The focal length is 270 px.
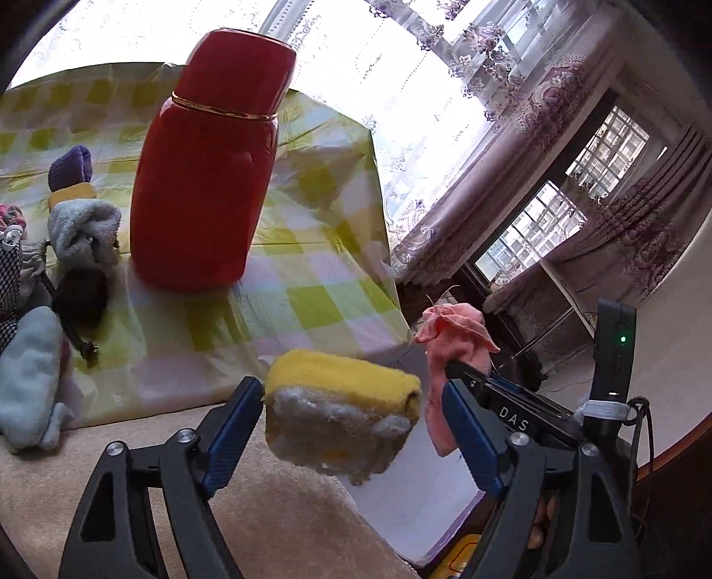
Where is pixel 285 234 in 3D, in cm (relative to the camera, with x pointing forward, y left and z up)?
(36.3, 9.1, 10.1)

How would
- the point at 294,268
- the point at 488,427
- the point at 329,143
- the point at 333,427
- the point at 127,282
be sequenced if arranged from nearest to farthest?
the point at 488,427
the point at 333,427
the point at 127,282
the point at 294,268
the point at 329,143

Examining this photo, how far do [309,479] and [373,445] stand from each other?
79mm

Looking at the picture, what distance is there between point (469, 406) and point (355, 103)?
0.879 m

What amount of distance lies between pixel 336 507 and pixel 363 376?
0.335ft

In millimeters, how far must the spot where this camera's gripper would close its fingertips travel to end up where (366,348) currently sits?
172

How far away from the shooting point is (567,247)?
4.231 feet

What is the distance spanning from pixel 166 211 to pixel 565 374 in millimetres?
2033

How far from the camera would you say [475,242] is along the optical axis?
138.9cm

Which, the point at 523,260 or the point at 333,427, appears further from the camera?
the point at 523,260

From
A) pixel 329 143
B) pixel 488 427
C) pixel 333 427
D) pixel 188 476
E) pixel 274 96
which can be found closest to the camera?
pixel 188 476

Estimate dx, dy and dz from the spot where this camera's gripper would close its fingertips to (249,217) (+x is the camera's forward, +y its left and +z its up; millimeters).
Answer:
(57, 76, 101)

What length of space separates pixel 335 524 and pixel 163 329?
19.8 cm

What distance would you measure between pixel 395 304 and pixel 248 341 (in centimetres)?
22.0

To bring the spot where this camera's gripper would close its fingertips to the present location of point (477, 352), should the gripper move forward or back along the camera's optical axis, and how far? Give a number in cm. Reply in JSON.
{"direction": "forward", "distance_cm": 7.5}

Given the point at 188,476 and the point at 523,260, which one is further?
the point at 523,260

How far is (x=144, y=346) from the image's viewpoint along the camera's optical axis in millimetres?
176

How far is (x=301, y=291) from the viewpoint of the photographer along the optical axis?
308 mm

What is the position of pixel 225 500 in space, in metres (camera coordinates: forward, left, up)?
(0.105, 0.065, -0.100)

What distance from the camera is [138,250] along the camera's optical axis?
0.614 feet

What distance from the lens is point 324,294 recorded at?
323mm

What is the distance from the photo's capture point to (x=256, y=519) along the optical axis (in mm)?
103

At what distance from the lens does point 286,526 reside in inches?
4.22

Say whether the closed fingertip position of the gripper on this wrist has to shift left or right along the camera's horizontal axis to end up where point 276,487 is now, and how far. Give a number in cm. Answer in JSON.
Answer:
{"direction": "left", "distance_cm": 4.2}

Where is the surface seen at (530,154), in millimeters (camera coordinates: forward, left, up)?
(902, -817, 693)

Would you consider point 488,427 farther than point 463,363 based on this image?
No

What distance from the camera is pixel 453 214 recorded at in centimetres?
112.3
